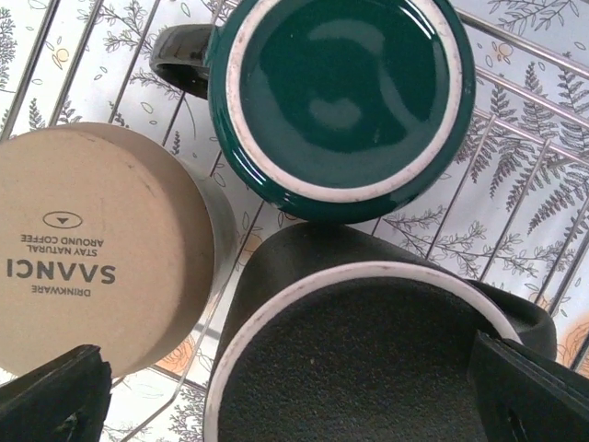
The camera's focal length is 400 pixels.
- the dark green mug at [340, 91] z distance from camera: 115 millimetres.
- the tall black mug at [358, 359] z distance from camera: 92 millimetres.
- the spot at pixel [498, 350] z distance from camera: 85 millimetres.
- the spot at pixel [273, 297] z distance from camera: 91 millimetres.
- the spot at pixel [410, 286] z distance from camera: 90 millimetres.
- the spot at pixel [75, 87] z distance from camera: 229 millimetres.
